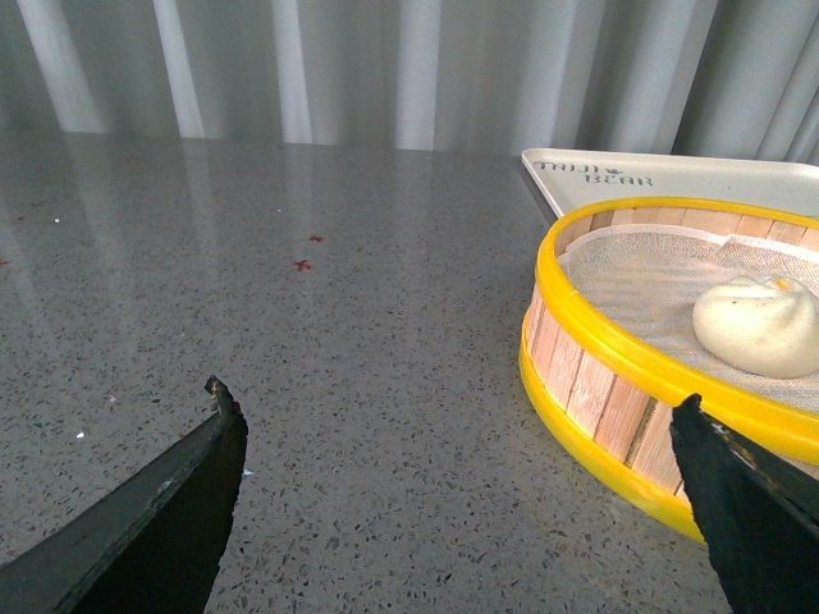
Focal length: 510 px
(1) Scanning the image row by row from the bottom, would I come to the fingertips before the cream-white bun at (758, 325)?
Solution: Yes.
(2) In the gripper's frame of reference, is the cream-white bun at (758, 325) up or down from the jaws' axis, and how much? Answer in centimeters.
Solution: Move 5.3cm down.
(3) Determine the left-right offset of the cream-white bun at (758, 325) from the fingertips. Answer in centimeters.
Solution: 15.4cm right, more or less.
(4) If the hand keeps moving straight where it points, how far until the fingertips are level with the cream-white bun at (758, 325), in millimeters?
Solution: Approx. 124mm.
